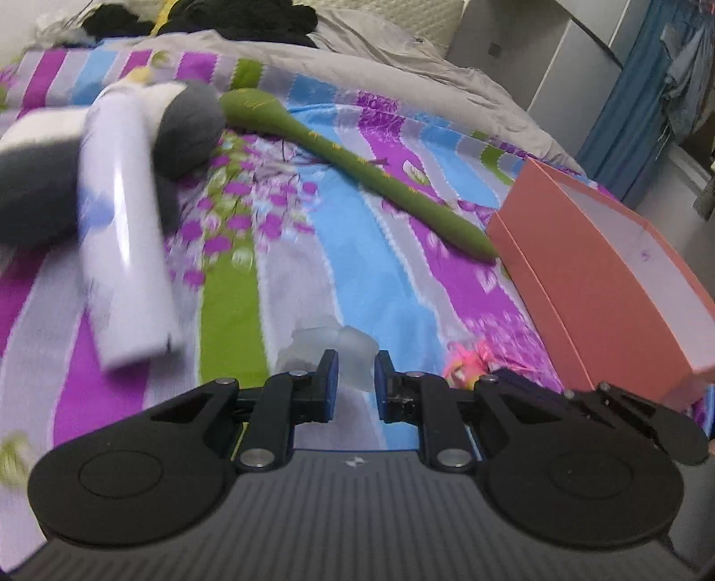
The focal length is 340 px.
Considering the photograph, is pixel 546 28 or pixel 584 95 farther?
pixel 584 95

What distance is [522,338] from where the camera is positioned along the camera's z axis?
27.8 cm

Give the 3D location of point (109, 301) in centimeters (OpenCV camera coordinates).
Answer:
(-13.7, 1.2, 14.8)

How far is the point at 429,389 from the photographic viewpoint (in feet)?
0.297

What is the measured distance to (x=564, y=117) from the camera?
1.704m

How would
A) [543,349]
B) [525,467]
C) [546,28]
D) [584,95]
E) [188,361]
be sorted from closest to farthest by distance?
[525,467] → [188,361] → [543,349] → [546,28] → [584,95]

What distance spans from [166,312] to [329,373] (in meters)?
0.118

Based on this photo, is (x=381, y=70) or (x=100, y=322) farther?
(x=381, y=70)

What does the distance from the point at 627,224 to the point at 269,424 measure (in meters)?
0.609

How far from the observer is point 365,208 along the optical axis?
1.217 feet

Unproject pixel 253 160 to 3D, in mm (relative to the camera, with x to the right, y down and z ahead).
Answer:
(-120, -140, 358)

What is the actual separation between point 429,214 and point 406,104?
1.032 feet

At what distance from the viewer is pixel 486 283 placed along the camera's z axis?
0.346 metres

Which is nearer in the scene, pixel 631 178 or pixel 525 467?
pixel 525 467

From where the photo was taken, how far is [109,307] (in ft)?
0.483

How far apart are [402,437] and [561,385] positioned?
0.526 ft

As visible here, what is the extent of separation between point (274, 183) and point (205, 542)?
35.7 cm

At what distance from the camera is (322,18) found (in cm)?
80.9

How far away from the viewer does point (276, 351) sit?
0.216 metres

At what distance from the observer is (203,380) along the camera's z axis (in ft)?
0.608

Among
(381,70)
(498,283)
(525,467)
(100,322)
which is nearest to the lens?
(525,467)

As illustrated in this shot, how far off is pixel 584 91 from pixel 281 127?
223.1 cm

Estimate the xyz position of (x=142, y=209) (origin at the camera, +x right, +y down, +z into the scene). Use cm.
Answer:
(-13.7, -4.6, 17.9)
